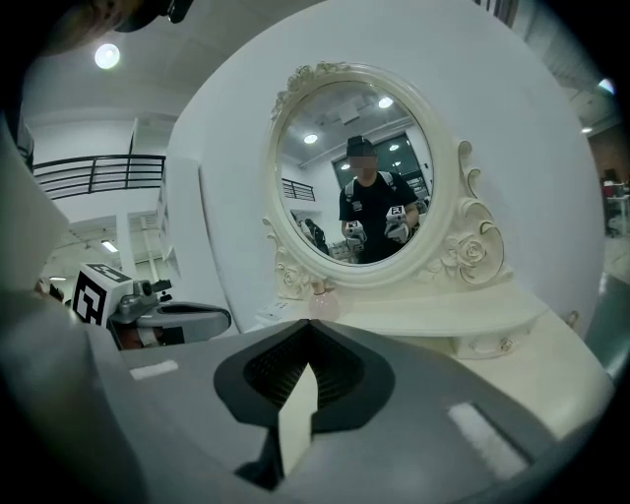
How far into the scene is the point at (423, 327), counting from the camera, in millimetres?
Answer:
~218 millimetres.
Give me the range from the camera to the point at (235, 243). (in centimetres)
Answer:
~72.2 centimetres.
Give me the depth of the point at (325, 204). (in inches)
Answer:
~16.6 inches.
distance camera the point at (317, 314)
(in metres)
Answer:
~0.347 metres.
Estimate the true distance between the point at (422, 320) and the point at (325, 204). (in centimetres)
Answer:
~37.3 centimetres.
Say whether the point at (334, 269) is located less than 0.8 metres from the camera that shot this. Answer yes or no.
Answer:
Yes.
